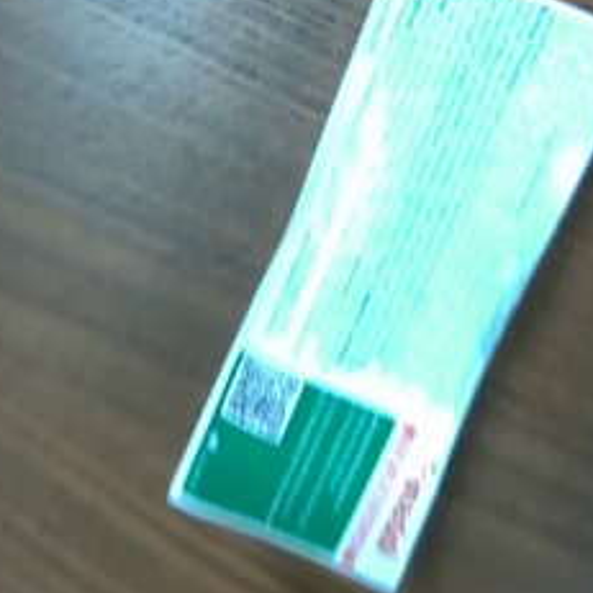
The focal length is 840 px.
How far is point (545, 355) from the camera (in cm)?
19.0
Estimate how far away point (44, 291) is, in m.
0.196
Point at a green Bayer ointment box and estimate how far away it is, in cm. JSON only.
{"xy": [489, 78], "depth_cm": 15.8}
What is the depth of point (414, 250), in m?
0.162
